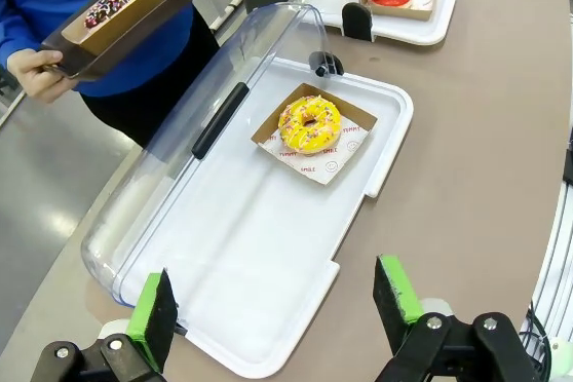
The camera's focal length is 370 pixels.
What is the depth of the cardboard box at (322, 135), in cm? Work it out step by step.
Physical size ≈ 13.7 cm
Edges: (278, 106), (352, 155)
Size in pixels = sqrt((352 - 278)^2 + (155 - 106)^2) = 89 px
Distance = focal length * physical size / size in pixels = 370 * 13.7 / 89 = 57.0 cm
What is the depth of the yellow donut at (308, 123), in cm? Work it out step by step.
Physical size ≈ 9.1 cm
Edges: (278, 125), (340, 125)
Size in pixels = 340 - 278 = 62 px
Distance = focal length * physical size / size in pixels = 370 * 9.1 / 62 = 54.3 cm
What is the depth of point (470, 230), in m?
0.424
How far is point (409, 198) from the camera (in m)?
0.472
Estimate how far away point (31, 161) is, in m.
2.209
